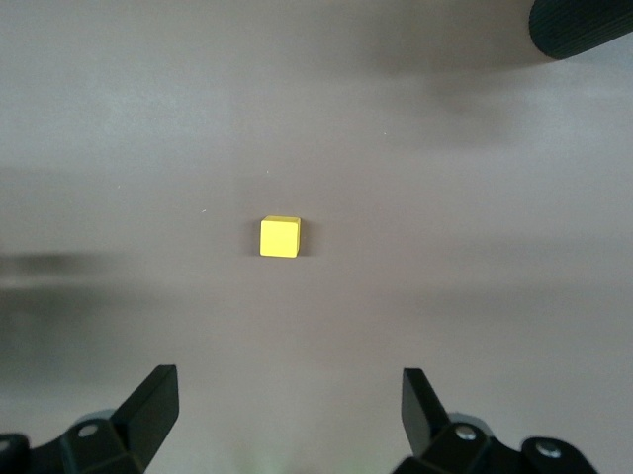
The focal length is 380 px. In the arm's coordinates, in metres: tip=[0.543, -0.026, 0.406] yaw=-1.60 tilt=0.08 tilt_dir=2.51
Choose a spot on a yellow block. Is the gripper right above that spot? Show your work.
Yellow block: pixel (280, 237)
Going straight down, the gripper lands at: (320, 229)
Offset right in the image ≈ -0.053 m
Offset up in the image ≈ -0.002 m
Image right, in the arm's axes = (cos(yaw), sin(yaw)) = (cos(-1.60), sin(-1.60)) = (-0.029, -1.000)
Image up, in the arm's axes = (-sin(yaw), cos(yaw)) = (1.000, -0.029)
Move = offset right * image right + offset up * image up = -0.053 * (-0.029, -1.000) + (-0.002) * (1.000, -0.029) = (0.000, 0.053) m
Target = tip + move = (0.543, -0.026) + (0.000, 0.053) = (0.543, 0.027) m
Distance to move = sqrt(0.000^2 + 0.053^2) = 0.053 m
Lined up (within 0.02 m)? 0.053 >= 0.02, so no
